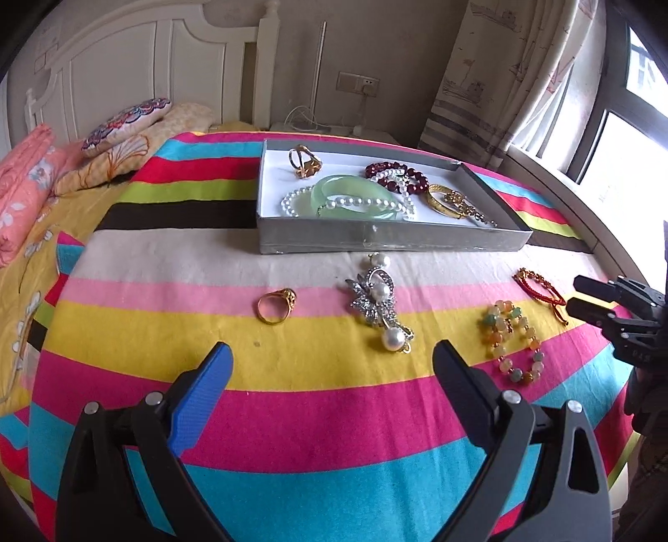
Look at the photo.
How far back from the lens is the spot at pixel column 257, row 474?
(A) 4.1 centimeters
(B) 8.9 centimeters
(B) 8.9 centimeters
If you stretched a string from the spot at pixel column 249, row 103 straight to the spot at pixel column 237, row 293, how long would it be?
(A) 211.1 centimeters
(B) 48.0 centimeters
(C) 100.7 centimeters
(C) 100.7 centimeters
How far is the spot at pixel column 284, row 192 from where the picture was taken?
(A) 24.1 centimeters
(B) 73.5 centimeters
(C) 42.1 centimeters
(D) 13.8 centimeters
(A) 24.1 centimeters
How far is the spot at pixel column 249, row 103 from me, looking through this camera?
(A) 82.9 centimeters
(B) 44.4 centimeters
(A) 82.9 centimeters
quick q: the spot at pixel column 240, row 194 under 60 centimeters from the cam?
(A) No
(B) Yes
(B) Yes
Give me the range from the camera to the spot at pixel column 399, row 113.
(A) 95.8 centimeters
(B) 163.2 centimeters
(A) 95.8 centimeters
